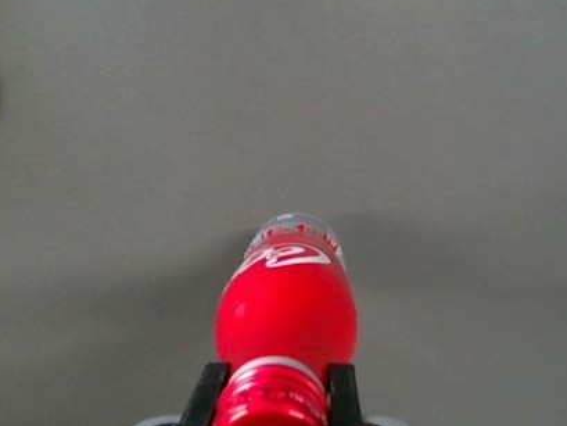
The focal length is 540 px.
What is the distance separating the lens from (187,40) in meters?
0.333

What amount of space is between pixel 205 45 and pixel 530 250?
0.839ft

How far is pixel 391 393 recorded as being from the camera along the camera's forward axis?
0.385m

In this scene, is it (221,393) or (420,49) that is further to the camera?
(420,49)

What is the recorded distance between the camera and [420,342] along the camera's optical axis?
0.376 meters

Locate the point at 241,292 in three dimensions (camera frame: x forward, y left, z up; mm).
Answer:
(176, 13, -26)

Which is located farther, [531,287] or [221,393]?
[531,287]

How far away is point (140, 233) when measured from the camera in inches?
14.11

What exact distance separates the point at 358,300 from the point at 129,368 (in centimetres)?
16.7

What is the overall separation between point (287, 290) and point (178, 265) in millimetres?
207

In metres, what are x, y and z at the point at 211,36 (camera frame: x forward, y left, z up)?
(0.332, 0.044, 0.109)

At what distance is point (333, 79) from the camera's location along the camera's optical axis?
0.336m

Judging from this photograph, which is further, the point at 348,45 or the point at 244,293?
the point at 348,45

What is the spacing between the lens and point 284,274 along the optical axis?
7.02 inches

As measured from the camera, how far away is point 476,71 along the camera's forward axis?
1.099ft

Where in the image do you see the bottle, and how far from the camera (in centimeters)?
(286, 315), 15.9 centimeters

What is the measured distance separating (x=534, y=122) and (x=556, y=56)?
0.143 feet

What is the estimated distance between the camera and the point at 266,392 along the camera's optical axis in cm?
11.8
